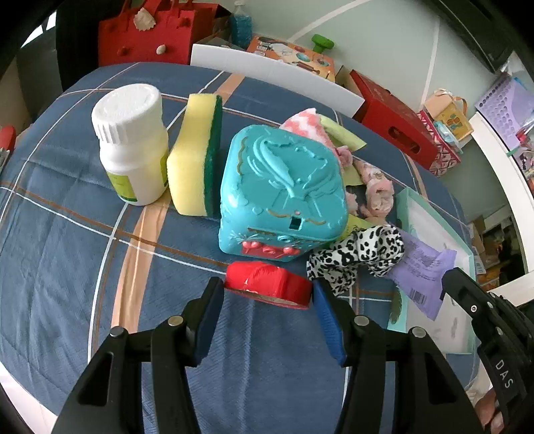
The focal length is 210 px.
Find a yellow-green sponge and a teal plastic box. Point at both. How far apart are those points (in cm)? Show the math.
Yellow-green sponge: pixel (196, 160), depth ≈ 11.6 cm
Teal plastic box: pixel (284, 186), depth ≈ 11.2 cm
Offset across the image ≈ 5.6 cm
Depth offset = 11.6 − 11.2 = 0.4 cm
Straight-line distance = √(offset across the image² + depth offset²) = √(5.6² + 0.4²) = 5.6 cm
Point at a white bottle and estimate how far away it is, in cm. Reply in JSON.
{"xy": [132, 140], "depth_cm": 10.0}
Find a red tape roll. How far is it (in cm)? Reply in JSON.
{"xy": [266, 283], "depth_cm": 10.6}
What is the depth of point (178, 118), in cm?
21.6
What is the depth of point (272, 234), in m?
0.116
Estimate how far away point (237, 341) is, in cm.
14.5
